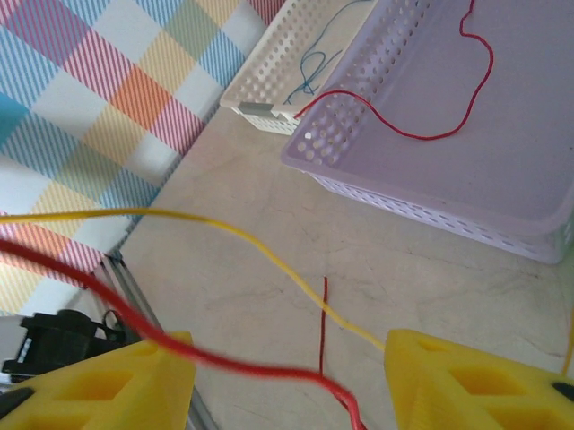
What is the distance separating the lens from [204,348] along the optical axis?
0.429m

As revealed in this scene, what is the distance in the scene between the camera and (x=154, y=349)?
3.14 inches

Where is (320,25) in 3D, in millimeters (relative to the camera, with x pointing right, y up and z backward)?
(65, 327, -600)

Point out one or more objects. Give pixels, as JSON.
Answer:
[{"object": "blue cable", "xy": [313, 67]}]

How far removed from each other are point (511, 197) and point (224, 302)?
1.078 ft

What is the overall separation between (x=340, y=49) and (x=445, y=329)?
439mm

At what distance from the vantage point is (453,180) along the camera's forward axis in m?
0.326

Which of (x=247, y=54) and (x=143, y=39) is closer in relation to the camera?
(x=143, y=39)

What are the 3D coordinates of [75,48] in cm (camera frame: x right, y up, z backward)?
(-35.3, 28.6, -59.4)

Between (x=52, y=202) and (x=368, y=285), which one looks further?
(x=52, y=202)

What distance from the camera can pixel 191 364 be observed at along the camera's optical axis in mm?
91

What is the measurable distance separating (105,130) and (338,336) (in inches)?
22.83

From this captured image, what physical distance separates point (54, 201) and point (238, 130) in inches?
14.44

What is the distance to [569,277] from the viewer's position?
24.2cm

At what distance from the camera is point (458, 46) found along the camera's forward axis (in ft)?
1.309

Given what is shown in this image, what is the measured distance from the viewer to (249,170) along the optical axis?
547 mm

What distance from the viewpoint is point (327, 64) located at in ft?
1.783

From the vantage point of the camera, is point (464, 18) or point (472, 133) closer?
point (472, 133)
